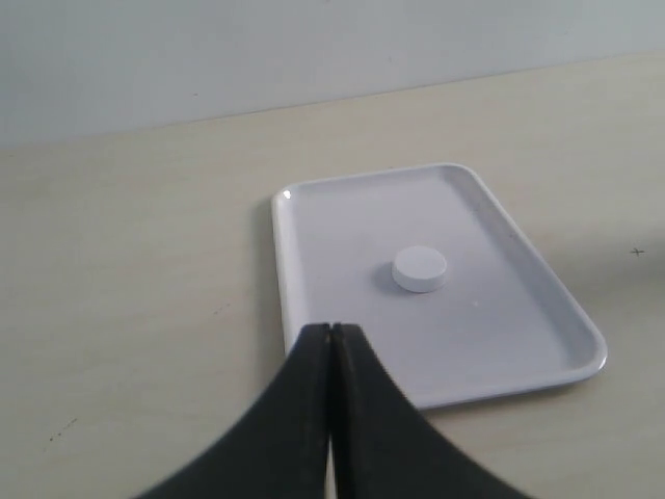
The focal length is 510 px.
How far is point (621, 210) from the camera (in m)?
0.44
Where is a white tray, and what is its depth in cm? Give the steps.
Position in the image: (502, 332)
Edge pixels: (282, 306), (551, 269)
Span in the image = sqrt((551 - 282)^2 + (306 - 269)^2) = 272 px
Real span ≈ 19.6 cm
Depth = focal length * real span / span in the image = 510 * 19.6 / 272 = 36.8 cm
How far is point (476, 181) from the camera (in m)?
0.47
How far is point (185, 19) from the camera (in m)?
0.59
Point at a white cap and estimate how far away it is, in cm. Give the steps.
Position in the image: (419, 265)
Edge pixels: (393, 269), (445, 269)
Span in the image = 445 - 393 = 52 px
Real span ≈ 3.8 cm
Depth = focal length * real span / span in the image = 510 * 3.8 / 52 = 37.3 cm
